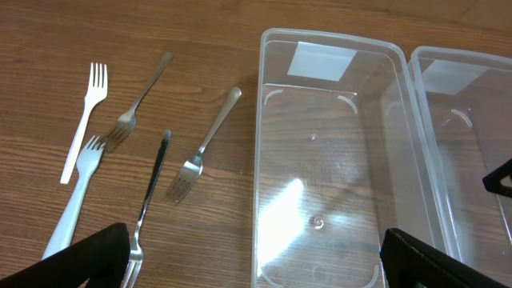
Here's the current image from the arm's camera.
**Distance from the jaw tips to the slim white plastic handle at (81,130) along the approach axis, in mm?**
approximately 242 mm

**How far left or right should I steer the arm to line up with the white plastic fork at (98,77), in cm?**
left 23.1 cm

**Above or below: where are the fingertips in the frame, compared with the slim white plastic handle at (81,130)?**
below

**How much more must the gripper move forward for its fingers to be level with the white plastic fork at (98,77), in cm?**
approximately 31.0 cm

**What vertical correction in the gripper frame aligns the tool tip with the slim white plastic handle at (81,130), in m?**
down 0.061 m

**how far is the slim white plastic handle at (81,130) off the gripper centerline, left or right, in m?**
left 0.232 m

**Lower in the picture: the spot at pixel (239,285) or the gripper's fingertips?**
the spot at pixel (239,285)

